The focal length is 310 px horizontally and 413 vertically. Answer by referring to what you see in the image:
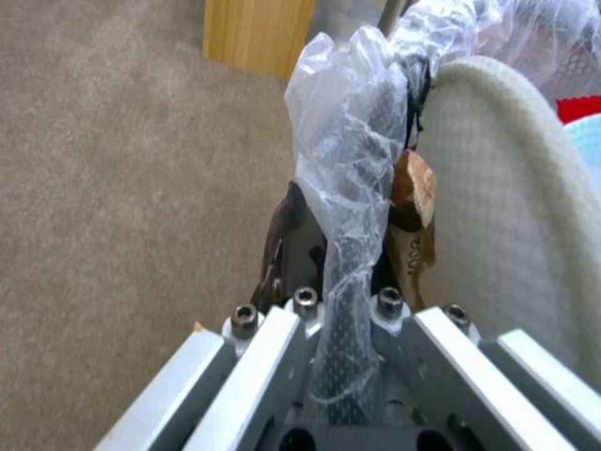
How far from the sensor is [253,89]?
2.479 ft

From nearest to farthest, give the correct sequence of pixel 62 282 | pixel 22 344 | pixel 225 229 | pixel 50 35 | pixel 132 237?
pixel 22 344
pixel 62 282
pixel 132 237
pixel 225 229
pixel 50 35

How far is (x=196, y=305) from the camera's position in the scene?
465mm

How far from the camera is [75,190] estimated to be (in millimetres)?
486

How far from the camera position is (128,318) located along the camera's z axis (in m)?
0.425

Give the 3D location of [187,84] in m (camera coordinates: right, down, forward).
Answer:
(-0.254, -0.244, 0.687)

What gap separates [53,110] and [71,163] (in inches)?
4.13

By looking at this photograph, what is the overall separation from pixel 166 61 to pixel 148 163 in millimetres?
249

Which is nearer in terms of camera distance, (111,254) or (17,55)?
(111,254)

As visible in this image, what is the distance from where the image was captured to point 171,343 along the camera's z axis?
42.9 cm

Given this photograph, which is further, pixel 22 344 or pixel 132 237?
pixel 132 237

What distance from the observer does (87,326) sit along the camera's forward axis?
15.91 inches

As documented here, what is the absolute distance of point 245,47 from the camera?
2.417ft

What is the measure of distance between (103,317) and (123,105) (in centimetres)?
34.0

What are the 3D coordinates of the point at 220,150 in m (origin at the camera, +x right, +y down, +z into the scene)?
(-0.163, -0.119, 0.627)

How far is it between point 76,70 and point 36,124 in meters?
0.131

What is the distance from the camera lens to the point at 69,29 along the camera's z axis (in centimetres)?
64.9
